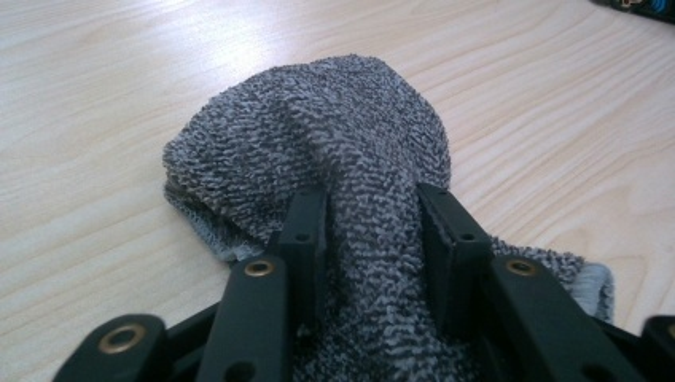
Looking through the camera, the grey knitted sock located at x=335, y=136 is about 90 millimeters away.
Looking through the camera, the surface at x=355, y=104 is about 102 millimeters away.
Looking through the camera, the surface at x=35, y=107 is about 157 millimeters away.
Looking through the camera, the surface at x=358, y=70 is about 122 millimeters away.
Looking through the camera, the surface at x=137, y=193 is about 137 millimeters away.
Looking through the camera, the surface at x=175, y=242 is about 126 millimeters away.
